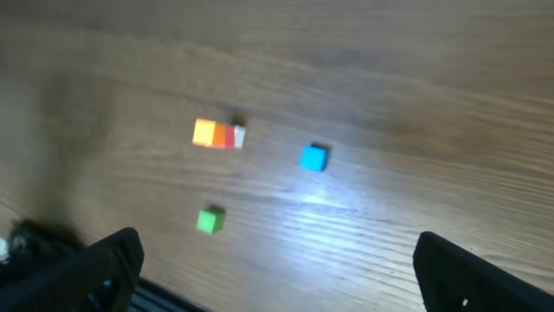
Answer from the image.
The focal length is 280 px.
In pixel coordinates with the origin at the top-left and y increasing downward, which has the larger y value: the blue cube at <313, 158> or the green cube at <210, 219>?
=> the green cube
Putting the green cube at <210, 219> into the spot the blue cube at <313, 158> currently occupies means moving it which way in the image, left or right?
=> right
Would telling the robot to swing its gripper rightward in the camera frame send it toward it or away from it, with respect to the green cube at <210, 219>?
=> away from it
